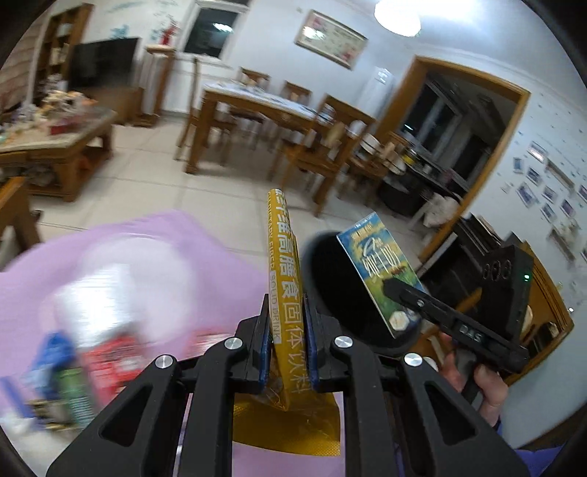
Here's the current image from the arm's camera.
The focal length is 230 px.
Query: What's the depth of pixel [414, 232] in this frame?
Result: approximately 2981mm
Query: Measure pixel [408, 222] to pixel [253, 299], straight line.
Result: approximately 3453mm
Query: which one is more distant pixel [250, 275] or pixel [108, 357]
Result: pixel [250, 275]
Query: State how much farther from the camera pixel [408, 222] is than pixel [342, 226].
Result: approximately 971mm
Query: How far from the camera would you say pixel [253, 299] is?
Result: approximately 284mm
Query: i need the depth for pixel [126, 245]
Result: approximately 254mm
Query: how far between pixel [414, 232] and pixel [108, 357]
Result: approximately 3506mm
